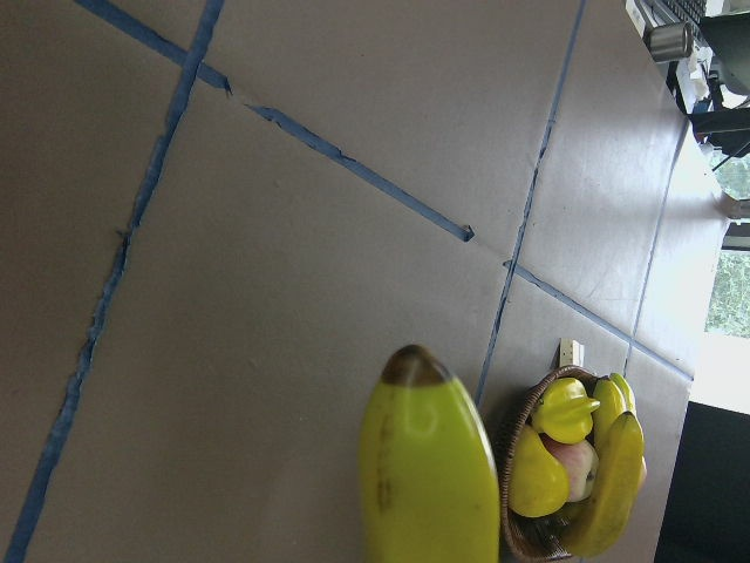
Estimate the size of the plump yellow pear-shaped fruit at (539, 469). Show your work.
True span ~ 7.7 cm
Edges: (539, 438), (539, 515)
Span in the image = 515 - 438 = 77 px
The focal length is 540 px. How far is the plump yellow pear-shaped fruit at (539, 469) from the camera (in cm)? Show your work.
Depth = focal length * true span / span in the image = 540 * 7.7 / 77 = 54.0 cm
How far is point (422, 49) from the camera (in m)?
0.460
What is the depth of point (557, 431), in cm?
59.0
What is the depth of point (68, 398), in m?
0.295
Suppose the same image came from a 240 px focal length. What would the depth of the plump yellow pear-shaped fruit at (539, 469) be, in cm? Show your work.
Depth = focal length * true span / span in the image = 240 * 7.7 / 77 = 24.0 cm
